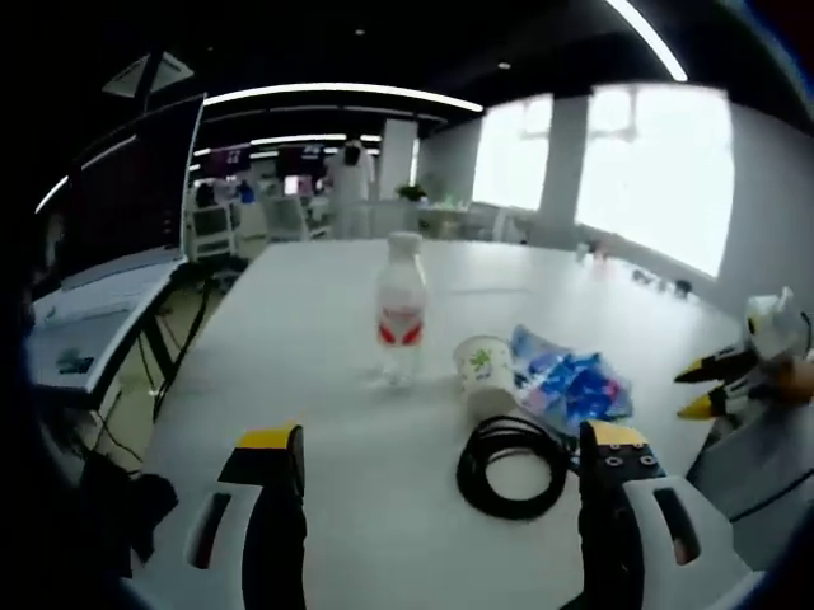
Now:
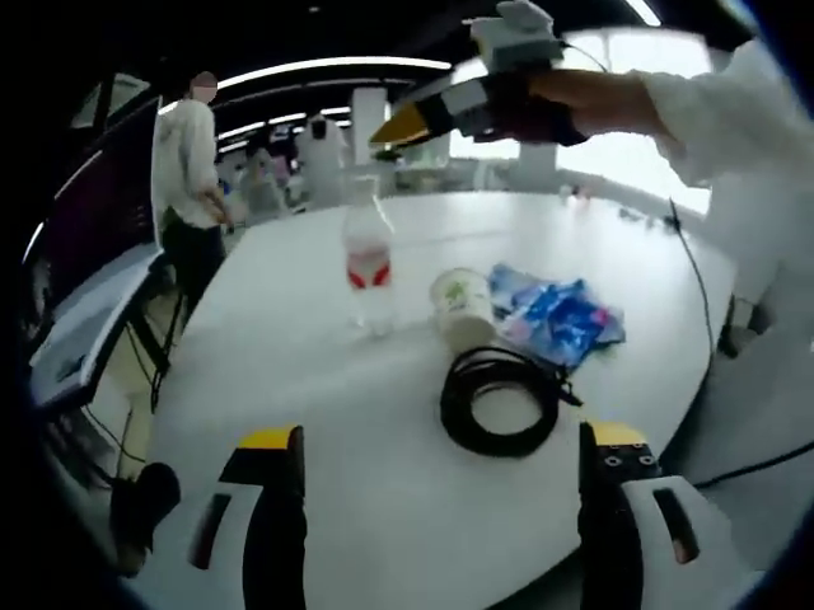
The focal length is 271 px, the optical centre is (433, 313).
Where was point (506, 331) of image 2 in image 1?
[524, 399]
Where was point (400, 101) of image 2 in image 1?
[429, 138]
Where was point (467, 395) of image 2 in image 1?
[483, 459]
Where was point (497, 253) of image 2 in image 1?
[516, 312]
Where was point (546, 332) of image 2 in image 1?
[562, 405]
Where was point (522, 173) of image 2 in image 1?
[540, 225]
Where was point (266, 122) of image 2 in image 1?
[299, 137]
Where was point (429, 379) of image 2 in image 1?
[446, 439]
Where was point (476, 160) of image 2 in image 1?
[497, 208]
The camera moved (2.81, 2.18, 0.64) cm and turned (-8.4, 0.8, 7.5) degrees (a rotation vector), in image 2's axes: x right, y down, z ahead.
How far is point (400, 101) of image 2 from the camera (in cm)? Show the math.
Match in image 1: (429, 138)
Lens distortion: too large to triangulate
Depth by eye ≈ 442.2 cm
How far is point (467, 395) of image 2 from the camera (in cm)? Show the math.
Match in image 1: (483, 459)
Lens distortion: too large to triangulate
Depth by eye ≈ 23.2 cm
